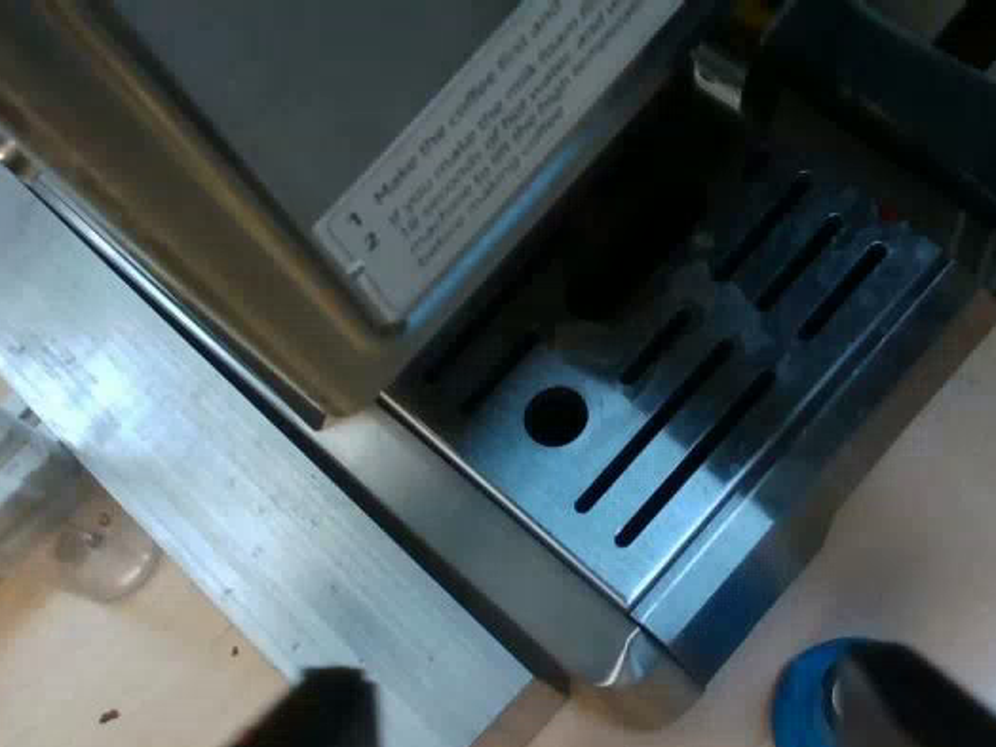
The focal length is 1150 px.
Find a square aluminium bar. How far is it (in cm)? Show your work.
Location: (204, 514)
Endpoints: (134, 515), (247, 399)
Size in the image = sqrt((247 - 134)**2 + (515 - 399)**2) = 162 px
Real size ~ 4.9 cm
Distance = focal length * real size / size in the image = 1150 * 4.9 / 162 = 34.8 cm
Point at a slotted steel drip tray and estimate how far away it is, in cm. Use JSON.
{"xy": [715, 607], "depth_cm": 32.2}
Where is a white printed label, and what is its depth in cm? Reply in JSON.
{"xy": [506, 134], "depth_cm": 14.0}
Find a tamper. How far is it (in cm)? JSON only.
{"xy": [804, 713], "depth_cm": 33.6}
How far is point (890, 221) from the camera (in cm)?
33.4
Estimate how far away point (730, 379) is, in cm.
32.9
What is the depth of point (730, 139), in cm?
35.1
